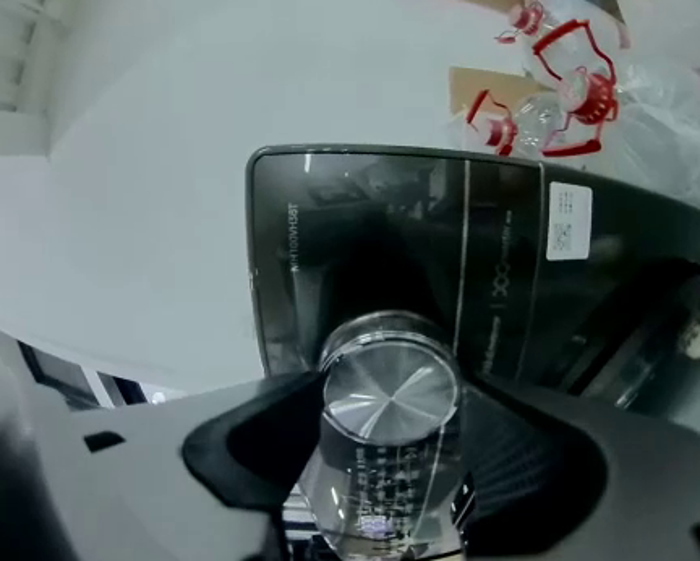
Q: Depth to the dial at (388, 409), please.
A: Looking through the camera, the dial at (388, 409) is about 9.8 centimetres away.
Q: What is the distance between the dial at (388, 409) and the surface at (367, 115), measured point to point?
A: The distance from the dial at (388, 409) to the surface at (367, 115) is 84.8 centimetres.
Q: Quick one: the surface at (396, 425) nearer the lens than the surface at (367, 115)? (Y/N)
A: Y.
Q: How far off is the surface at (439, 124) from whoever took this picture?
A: From the viewpoint of this photo, the surface at (439, 124) is 69.7 centimetres away.
